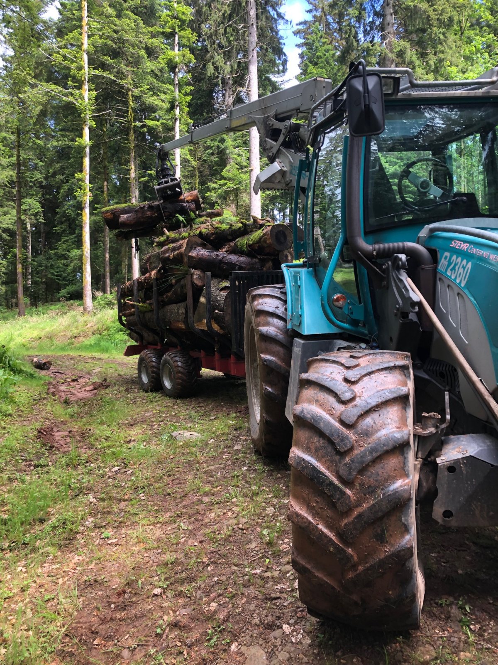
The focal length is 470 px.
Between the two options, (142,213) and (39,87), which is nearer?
(142,213)

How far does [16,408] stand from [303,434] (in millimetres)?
5997

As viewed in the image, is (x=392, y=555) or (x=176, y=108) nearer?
(x=392, y=555)

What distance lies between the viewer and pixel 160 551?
3238mm

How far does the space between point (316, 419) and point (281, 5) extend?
23073 millimetres

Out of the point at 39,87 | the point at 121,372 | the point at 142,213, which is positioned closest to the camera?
the point at 142,213

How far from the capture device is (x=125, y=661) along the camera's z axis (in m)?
2.30

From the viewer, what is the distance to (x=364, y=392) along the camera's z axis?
7.23 feet

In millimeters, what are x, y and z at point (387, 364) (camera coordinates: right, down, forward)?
(688, 159, 2348)

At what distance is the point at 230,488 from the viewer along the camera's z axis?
4.11 m

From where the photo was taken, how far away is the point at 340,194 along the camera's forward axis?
3.48m

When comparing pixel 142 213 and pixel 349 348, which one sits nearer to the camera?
pixel 349 348

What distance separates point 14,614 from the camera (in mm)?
2713

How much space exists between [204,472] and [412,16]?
19.9m

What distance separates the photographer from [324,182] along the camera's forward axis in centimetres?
384

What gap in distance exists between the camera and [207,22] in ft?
68.4

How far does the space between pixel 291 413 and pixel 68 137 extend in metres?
27.0

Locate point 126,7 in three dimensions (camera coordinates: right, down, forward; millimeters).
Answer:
(-6138, -16254, 23703)

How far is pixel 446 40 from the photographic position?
18.0m

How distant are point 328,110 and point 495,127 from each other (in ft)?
3.95

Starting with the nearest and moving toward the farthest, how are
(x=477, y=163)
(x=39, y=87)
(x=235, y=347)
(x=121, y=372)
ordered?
(x=477, y=163), (x=235, y=347), (x=121, y=372), (x=39, y=87)

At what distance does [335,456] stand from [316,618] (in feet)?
2.97

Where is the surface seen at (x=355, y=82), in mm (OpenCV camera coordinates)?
(570, -1332, 2527)
